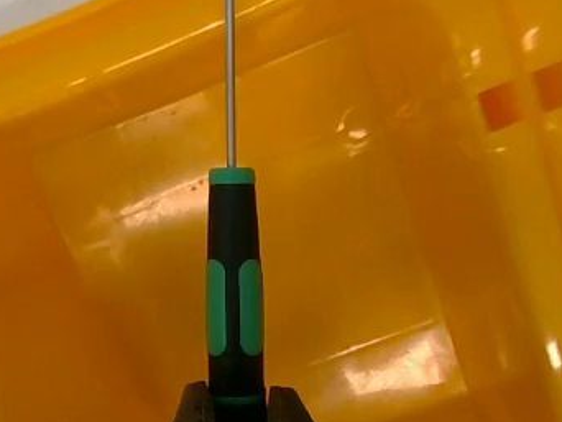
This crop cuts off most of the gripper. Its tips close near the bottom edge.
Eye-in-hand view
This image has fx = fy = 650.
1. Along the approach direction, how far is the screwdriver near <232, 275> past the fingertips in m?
0.014 m
